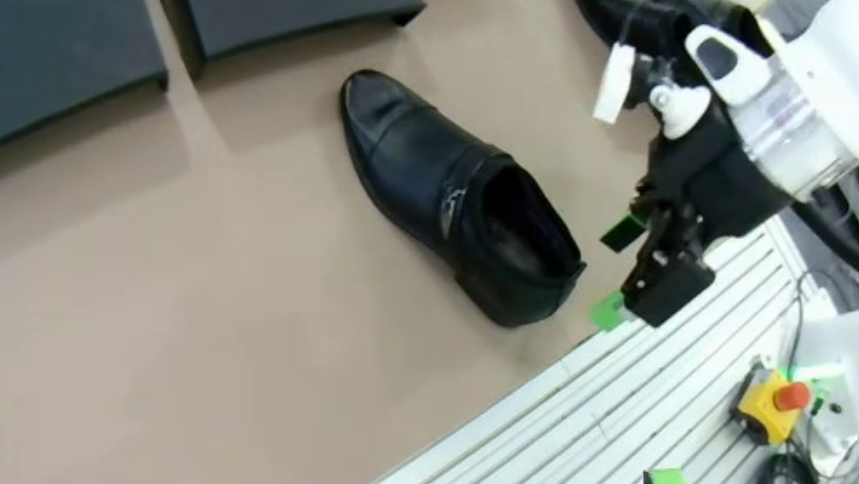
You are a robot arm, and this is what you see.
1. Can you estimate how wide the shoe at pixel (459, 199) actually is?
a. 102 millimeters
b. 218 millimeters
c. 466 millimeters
a. 102 millimeters
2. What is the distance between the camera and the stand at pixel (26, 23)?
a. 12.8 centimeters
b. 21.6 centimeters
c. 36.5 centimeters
c. 36.5 centimeters
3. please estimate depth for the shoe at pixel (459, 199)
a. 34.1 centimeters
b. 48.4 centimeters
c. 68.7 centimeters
b. 48.4 centimeters
